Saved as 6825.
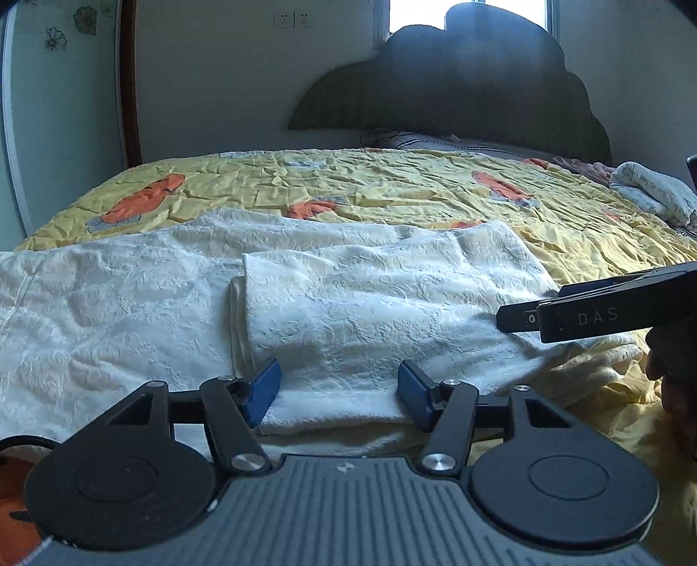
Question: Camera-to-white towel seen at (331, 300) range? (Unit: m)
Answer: I'd say 0.193 m.

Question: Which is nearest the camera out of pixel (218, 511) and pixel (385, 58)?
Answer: The nearer one is pixel (218, 511).

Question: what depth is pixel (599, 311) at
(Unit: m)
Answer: It's about 0.120 m away.

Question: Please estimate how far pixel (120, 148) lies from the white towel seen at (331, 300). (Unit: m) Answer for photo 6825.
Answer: Approximately 1.501 m.

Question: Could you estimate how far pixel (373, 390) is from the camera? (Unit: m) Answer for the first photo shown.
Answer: Estimated at 0.143 m.

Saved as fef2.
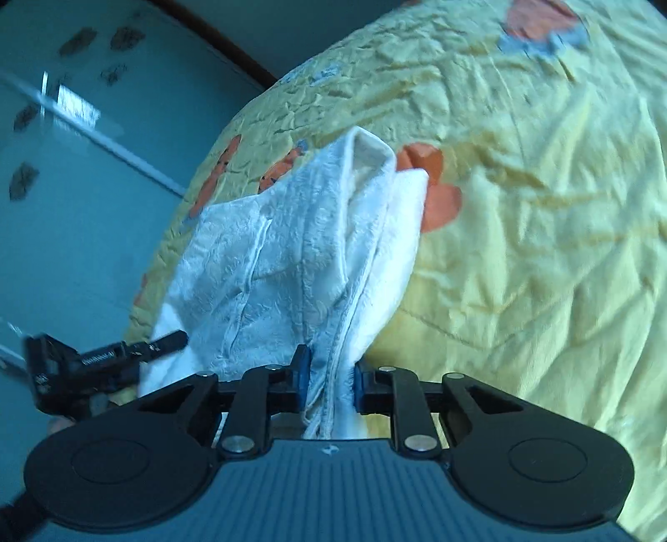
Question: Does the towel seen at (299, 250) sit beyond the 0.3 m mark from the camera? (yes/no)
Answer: no

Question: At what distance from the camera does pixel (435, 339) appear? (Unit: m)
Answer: That's 0.144 m.

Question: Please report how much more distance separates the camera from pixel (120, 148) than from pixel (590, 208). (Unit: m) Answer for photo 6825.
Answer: 0.627 m more distance.

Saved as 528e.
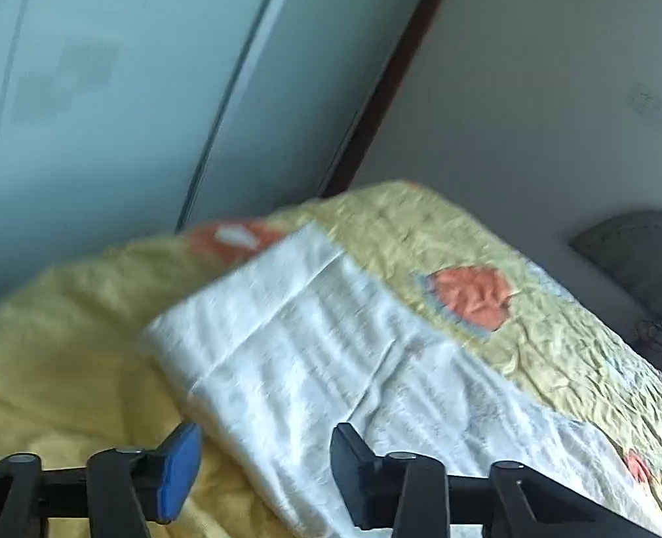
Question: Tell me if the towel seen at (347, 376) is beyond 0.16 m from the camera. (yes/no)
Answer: yes

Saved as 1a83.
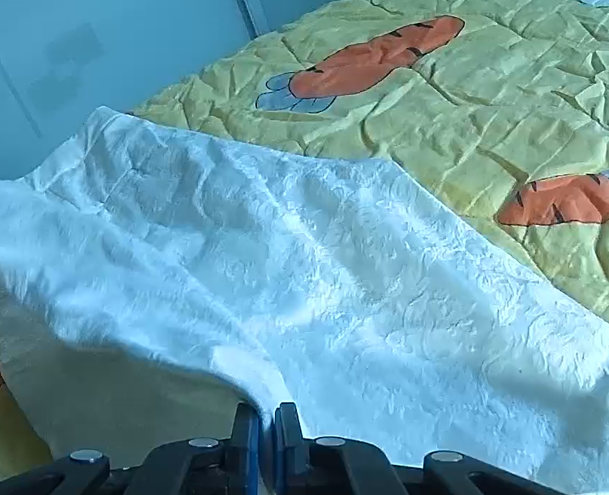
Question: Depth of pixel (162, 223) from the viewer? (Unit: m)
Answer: Around 0.334 m.

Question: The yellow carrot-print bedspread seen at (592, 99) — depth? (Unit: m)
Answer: 0.353 m or so.

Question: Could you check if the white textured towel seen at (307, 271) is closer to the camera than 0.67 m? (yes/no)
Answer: yes

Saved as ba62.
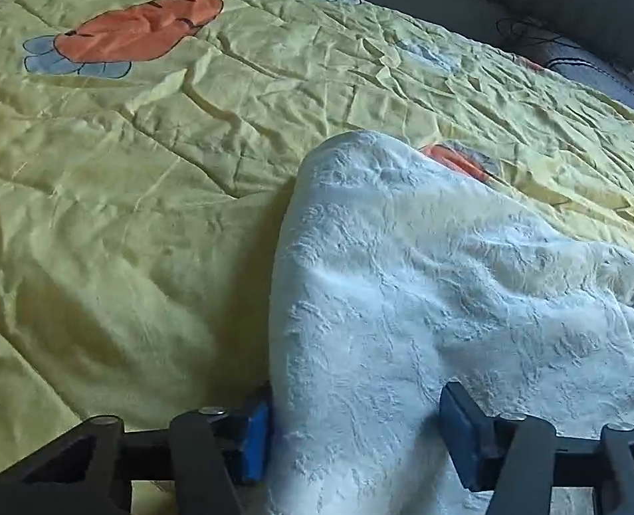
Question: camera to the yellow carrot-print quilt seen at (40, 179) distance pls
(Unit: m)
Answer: About 0.202 m.

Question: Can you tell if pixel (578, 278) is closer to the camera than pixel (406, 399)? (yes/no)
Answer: no

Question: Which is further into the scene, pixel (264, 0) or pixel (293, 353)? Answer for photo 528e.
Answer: Pixel (264, 0) is the more distant one.

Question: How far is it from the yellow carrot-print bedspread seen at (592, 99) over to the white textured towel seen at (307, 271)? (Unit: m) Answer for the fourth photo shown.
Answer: Close to 0.262 m.

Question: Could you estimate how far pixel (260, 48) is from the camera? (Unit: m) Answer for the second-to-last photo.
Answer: The camera is 0.556 m from pixel (260, 48).

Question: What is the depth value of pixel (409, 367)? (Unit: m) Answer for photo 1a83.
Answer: It's 0.222 m away.

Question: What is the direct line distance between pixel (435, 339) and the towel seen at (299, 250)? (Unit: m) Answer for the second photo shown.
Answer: Estimated: 0.086 m.

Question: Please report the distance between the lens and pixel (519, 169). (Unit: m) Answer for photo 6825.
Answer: Somewhere near 0.675 m.

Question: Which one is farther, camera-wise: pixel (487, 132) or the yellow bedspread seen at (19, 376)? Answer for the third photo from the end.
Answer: Pixel (487, 132) sits farther back.

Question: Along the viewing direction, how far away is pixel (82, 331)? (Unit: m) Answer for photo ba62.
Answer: About 0.152 m from the camera.

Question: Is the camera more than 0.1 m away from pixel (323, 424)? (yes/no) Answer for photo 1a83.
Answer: yes

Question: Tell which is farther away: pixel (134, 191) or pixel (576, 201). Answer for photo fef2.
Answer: That would be pixel (134, 191).

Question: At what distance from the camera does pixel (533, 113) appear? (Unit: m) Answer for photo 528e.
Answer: Roughly 1.381 m from the viewpoint.

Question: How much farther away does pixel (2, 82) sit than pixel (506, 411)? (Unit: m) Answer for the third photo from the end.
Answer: Depth difference is 0.099 m.

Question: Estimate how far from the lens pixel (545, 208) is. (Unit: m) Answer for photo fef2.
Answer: 0.129 m or so.

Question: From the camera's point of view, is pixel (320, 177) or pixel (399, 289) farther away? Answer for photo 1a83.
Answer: I'd go with pixel (320, 177).

